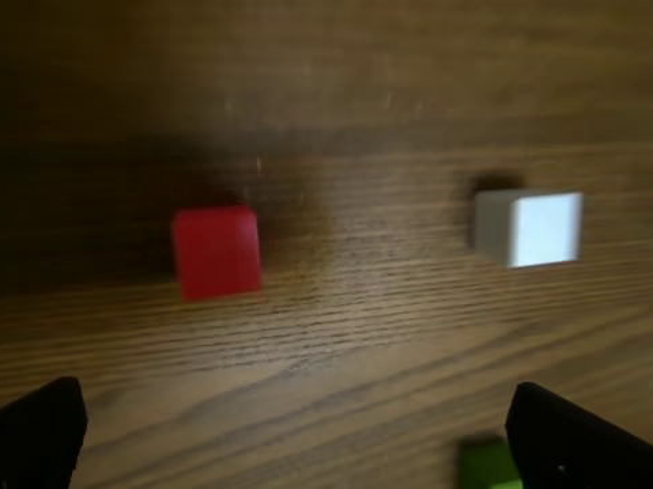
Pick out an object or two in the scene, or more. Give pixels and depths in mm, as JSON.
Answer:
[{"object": "pink-red cube", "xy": [216, 253], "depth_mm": 136}, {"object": "white cube", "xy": [528, 227], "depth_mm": 168}, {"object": "green cube", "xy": [489, 465], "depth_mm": 206}]

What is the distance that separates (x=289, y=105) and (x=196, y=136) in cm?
3.6

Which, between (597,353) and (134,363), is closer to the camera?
(134,363)

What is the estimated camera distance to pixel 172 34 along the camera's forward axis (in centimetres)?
14.8

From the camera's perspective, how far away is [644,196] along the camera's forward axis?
0.213 meters

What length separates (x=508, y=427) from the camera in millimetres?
99

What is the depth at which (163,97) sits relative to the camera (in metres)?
0.150

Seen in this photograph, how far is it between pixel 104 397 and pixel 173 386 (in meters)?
0.026

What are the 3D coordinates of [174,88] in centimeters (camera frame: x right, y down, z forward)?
(-5.3, -5.5, 15.1)

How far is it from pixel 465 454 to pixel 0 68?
246mm

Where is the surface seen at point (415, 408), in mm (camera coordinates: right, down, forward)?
(40, 74, 201)

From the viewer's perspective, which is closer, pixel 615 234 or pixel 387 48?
pixel 387 48

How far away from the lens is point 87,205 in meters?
0.149

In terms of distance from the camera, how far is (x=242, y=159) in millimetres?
161

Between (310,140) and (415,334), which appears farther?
(415,334)

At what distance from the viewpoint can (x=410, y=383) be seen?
198 mm

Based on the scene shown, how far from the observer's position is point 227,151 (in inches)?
6.27

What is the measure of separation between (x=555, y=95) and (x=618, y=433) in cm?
15.7
